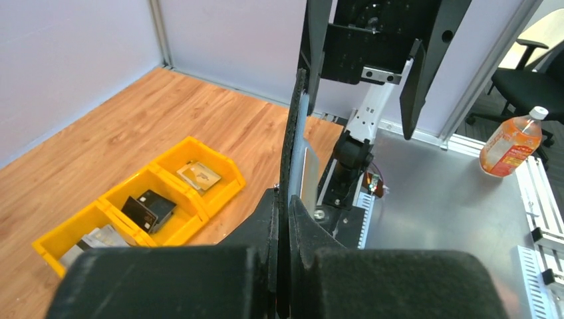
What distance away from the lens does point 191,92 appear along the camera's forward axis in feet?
3.12

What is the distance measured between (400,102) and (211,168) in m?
0.55

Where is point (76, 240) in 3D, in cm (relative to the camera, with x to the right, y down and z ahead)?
(-40.5, 15.1, 54.5)

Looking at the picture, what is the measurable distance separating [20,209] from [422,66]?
31.54 inches

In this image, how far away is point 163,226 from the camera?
0.61 meters

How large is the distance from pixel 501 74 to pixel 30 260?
2659 mm

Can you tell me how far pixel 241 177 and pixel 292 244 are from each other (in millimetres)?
593

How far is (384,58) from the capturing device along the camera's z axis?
0.26 meters

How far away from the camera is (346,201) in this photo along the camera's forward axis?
69.5 centimetres

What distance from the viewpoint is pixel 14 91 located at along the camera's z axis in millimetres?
659

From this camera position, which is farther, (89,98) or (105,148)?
(89,98)

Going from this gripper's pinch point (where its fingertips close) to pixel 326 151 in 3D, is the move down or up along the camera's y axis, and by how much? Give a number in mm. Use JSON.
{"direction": "up", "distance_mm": 49}

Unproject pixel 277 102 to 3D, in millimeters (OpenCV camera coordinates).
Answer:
(-35, -209, 1007)

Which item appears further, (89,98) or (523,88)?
(523,88)

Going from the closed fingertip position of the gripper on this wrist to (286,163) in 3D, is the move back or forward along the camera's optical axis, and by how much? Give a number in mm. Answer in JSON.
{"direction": "back", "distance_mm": 18}

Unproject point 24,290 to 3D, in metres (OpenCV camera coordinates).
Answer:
(-0.468, 0.227, 0.506)

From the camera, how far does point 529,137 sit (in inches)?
27.54

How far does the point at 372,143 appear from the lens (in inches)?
25.20

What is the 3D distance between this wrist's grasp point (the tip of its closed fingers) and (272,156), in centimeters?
63.6

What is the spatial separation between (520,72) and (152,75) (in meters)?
2.47

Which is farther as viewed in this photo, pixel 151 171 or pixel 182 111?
pixel 182 111

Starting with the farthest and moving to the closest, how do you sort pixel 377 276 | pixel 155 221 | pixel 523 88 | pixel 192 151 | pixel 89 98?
pixel 523 88 > pixel 89 98 > pixel 192 151 > pixel 155 221 > pixel 377 276

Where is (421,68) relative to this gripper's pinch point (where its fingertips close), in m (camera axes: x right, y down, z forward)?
(0.101, -0.089, 0.063)

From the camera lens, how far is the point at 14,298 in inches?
19.53

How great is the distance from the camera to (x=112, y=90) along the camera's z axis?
91.3 centimetres

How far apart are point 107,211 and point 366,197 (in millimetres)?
569

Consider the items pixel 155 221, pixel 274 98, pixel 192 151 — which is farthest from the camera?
pixel 274 98
